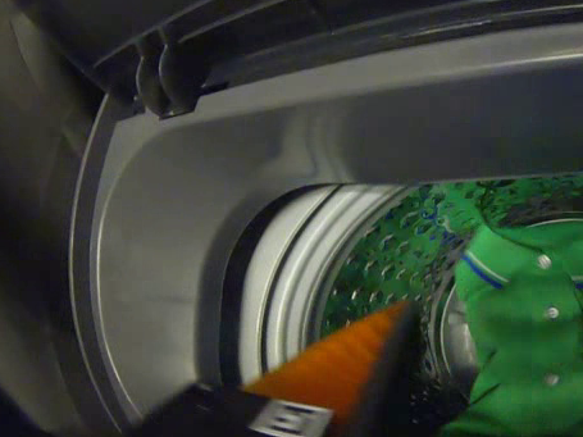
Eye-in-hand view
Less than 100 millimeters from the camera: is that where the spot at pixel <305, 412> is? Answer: Yep
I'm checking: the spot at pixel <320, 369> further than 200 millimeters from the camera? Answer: Nope
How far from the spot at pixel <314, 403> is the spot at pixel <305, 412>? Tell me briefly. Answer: My estimate is 10 millimeters.
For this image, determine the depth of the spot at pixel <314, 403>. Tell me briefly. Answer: Approximately 95 millimeters.
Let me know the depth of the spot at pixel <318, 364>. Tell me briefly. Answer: It's about 118 millimeters away.
